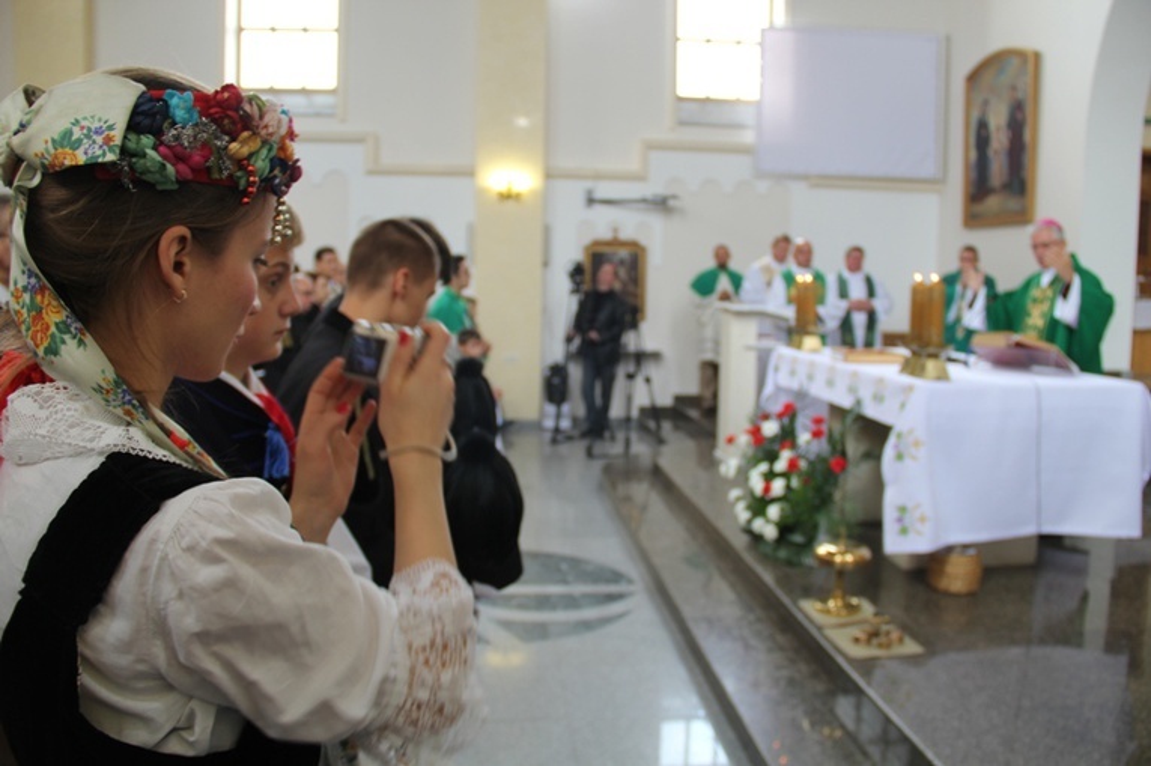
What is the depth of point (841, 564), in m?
3.62
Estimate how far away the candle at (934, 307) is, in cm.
406.6
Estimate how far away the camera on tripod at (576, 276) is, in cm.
953.9
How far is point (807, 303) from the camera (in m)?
5.67
